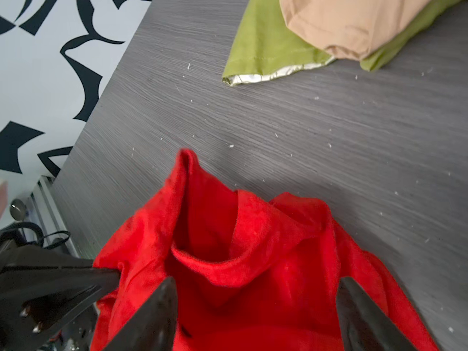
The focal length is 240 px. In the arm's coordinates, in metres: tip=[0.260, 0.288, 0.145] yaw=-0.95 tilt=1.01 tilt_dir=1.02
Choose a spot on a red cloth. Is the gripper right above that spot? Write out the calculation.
Red cloth: pixel (256, 259)
Spot straight below the gripper: (341, 276)
Offset right in the picture ≈ -0.033 m
Offset up in the picture ≈ 0.011 m
Picture right, in the arm's axes = (cos(yaw), sin(yaw)) = (cos(-0.95), sin(-0.95)) = (0.582, -0.813)
Picture up, in the arm's axes = (-sin(yaw), cos(yaw)) = (0.813, 0.582)
Move = offset right × picture right + offset up × picture up = -0.033 × (0.582, -0.813) + 0.011 × (0.813, 0.582) = (-0.010, 0.033) m
New position = tip + move = (0.260, 0.288) + (-0.010, 0.033) = (0.250, 0.321) m
Length of the move = √((-0.010)² + 0.033²) = 0.034 m
Lined up (within 0.02 m)? 0.034 ≥ 0.02, so no
